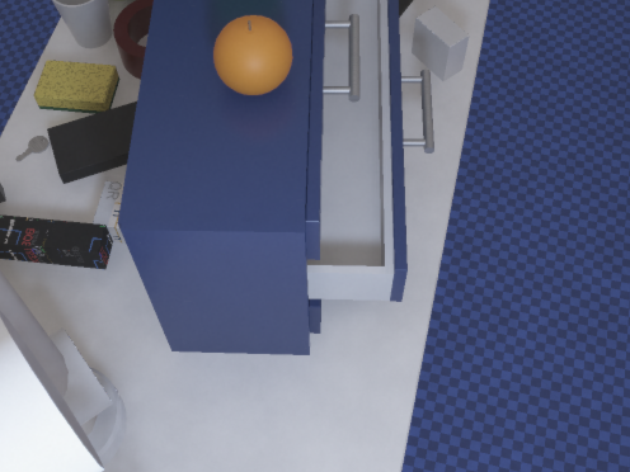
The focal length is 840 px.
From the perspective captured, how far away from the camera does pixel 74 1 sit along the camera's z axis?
44.96 inches

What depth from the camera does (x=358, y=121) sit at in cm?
95.8

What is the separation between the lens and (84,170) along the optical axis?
3.395 ft

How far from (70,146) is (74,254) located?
164 millimetres

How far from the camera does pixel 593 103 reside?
198.7 cm

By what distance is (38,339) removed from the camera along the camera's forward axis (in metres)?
0.69

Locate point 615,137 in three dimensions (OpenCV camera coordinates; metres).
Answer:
(0.672, -0.221, 1.938)

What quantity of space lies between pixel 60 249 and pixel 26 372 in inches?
24.93

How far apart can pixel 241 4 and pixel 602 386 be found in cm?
115.8

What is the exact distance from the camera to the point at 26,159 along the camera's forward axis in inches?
41.84

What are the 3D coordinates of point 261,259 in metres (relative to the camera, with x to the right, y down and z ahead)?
(-0.047, 0.021, 0.734)

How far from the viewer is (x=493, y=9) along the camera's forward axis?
2.14m

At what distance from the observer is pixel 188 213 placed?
2.302 ft
